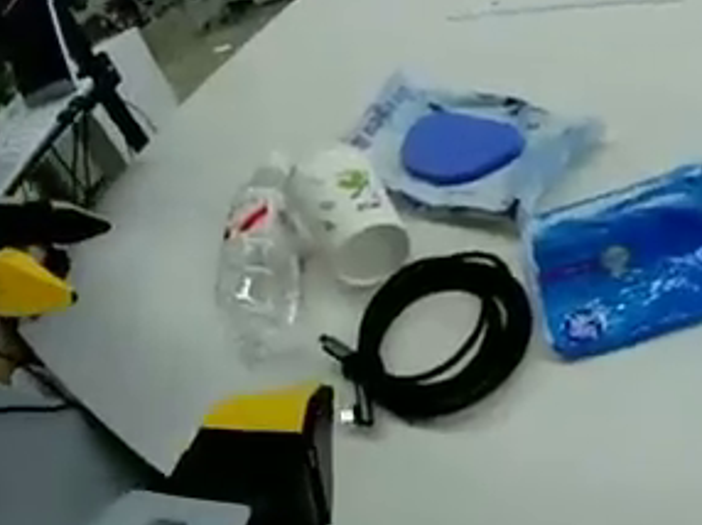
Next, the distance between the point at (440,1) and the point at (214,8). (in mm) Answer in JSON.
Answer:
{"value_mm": 4639}
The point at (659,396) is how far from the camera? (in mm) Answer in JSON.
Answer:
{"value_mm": 213}
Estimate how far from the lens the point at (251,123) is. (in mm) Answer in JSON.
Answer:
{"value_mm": 630}
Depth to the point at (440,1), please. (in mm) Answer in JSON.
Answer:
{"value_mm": 642}
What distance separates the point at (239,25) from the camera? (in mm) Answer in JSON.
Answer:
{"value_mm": 3963}
